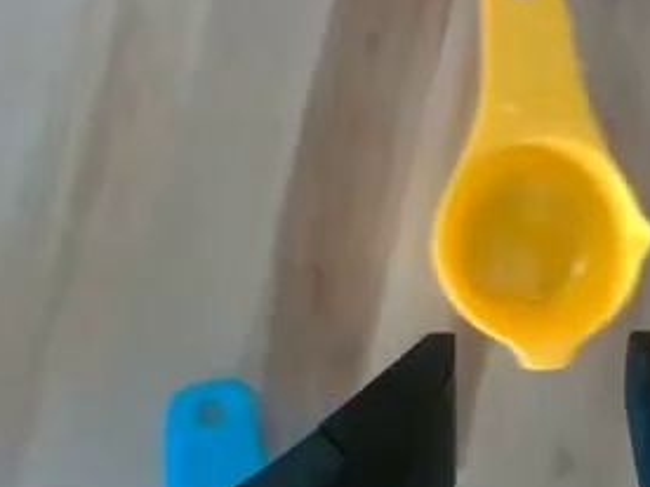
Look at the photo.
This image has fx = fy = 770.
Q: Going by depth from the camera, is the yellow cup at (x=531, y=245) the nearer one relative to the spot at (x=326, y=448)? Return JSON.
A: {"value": false}
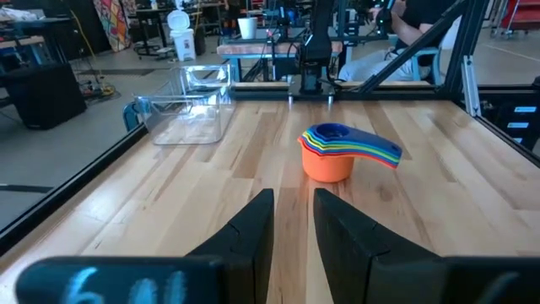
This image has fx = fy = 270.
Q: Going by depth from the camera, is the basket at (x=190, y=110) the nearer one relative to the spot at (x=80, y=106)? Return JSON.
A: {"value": true}
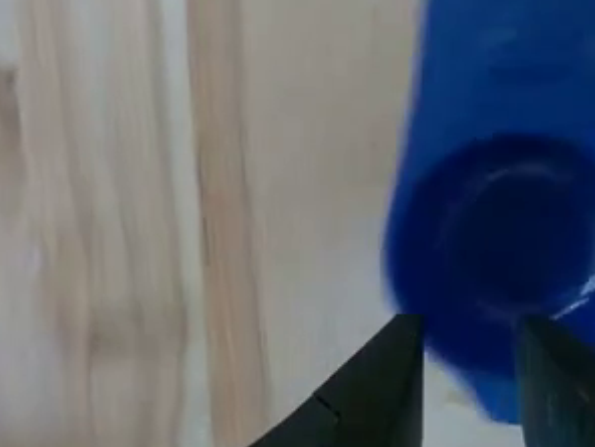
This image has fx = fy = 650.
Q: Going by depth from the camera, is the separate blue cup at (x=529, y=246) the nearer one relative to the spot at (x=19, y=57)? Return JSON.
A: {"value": true}
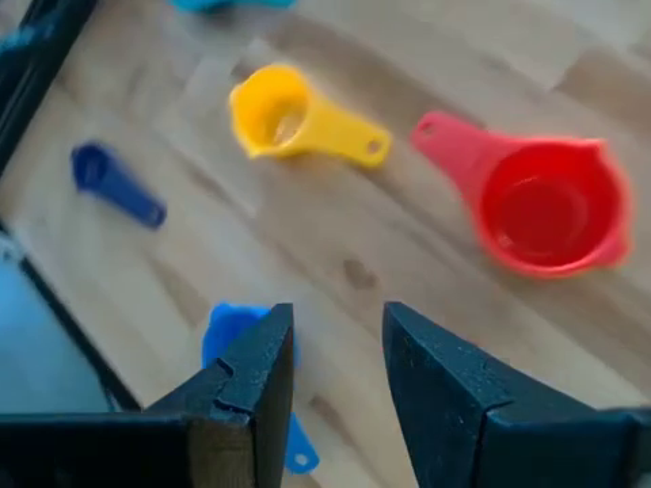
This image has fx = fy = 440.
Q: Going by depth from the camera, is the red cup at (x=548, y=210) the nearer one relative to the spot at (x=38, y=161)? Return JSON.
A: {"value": true}
